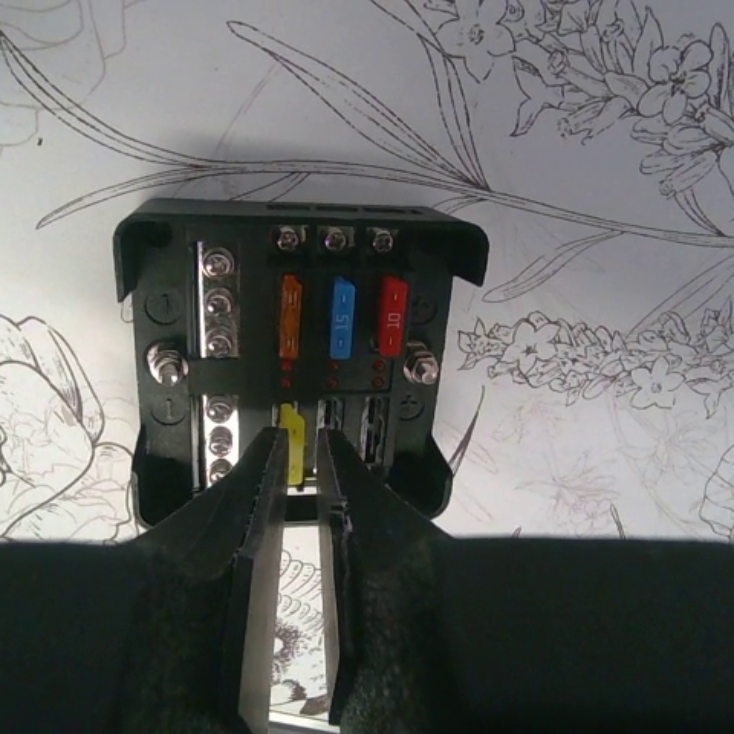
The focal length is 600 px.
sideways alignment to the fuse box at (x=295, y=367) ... Right: 0.2 cm
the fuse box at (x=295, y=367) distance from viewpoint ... 15.8 cm
